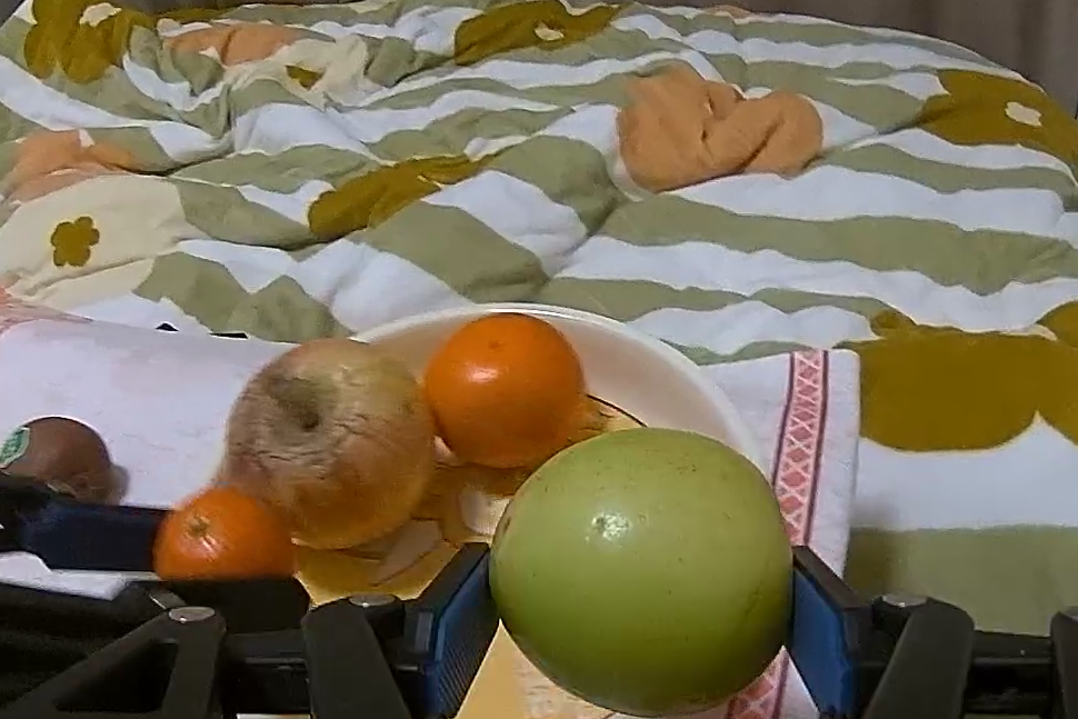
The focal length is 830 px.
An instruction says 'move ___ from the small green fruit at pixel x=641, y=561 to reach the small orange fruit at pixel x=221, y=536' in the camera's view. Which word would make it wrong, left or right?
right
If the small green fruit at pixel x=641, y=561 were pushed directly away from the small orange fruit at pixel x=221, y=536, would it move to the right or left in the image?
right
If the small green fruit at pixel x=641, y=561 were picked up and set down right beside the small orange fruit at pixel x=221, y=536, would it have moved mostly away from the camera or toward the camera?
away from the camera
